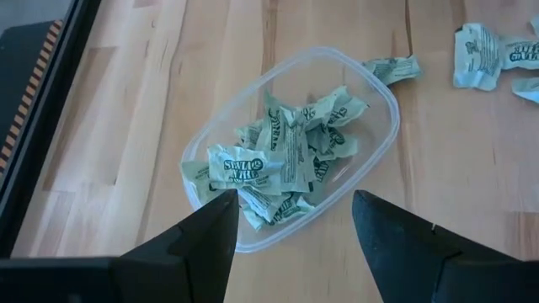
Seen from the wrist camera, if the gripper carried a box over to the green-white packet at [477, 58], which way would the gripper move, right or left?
Right.

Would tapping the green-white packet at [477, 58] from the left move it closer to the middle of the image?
No.

